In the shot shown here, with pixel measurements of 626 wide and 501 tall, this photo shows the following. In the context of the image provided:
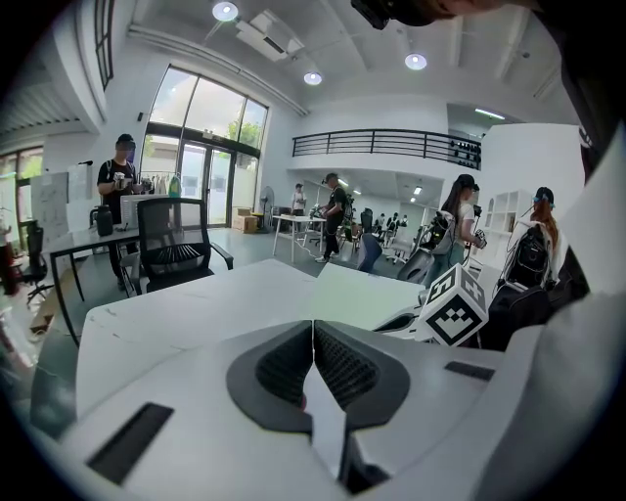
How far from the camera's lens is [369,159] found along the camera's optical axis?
427.0 cm

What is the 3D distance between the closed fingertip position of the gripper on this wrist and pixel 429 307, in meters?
0.15

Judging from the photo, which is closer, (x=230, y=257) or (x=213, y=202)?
(x=230, y=257)

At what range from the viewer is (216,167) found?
3.95 metres

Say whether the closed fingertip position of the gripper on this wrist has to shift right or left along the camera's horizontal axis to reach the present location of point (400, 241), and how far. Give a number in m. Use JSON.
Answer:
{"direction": "right", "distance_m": 2.495}

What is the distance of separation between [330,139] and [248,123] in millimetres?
3071

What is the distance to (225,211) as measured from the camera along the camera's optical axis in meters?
4.72

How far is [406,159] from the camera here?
3.66 metres

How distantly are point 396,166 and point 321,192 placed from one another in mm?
4624

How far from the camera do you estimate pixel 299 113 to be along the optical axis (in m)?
5.24

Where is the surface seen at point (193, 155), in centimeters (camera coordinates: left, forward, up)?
(349.6, 318.0, 272.3)

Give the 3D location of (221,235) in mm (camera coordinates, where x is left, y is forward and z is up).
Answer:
(2741, 4008, 394)

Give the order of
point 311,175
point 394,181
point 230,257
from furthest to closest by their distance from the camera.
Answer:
point 311,175
point 394,181
point 230,257

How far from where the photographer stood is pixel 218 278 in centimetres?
44.7

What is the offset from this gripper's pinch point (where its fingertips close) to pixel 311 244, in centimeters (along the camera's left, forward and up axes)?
(6.6, 434.6, 18.6)

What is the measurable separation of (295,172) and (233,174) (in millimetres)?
2942

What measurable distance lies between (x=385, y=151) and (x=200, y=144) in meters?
5.72

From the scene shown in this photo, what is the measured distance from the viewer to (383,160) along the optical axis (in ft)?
13.24

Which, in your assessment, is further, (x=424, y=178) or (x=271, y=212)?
(x=271, y=212)

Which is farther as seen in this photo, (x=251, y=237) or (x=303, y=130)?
(x=303, y=130)

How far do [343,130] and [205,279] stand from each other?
6.15 metres

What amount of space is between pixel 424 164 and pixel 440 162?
0.47m

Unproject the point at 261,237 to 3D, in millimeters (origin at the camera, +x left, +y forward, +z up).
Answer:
(1615, 4473, 351)

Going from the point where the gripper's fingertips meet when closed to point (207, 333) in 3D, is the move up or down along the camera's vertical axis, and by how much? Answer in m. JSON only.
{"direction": "down", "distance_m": 0.128}

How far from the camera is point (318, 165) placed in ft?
17.34

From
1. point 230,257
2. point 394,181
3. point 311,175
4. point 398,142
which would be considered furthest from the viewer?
point 311,175

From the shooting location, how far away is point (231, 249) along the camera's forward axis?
10.398ft
